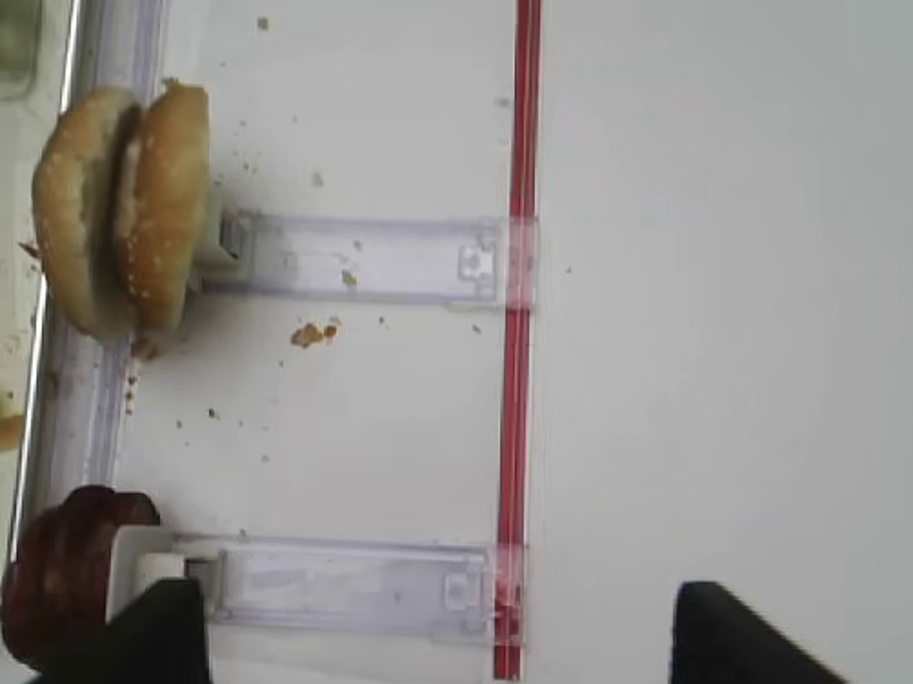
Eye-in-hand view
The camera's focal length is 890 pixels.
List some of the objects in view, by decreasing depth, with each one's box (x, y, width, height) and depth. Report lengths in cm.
clear plastic holder: [200, 211, 337, 98], 36.3 cm
clear plastic holder: [107, 528, 415, 118], 34.1 cm
burger: [33, 80, 176, 264], 29.7 cm
burger bun: [113, 80, 96, 251], 28.5 cm
burger bun: [33, 87, 109, 257], 28.0 cm

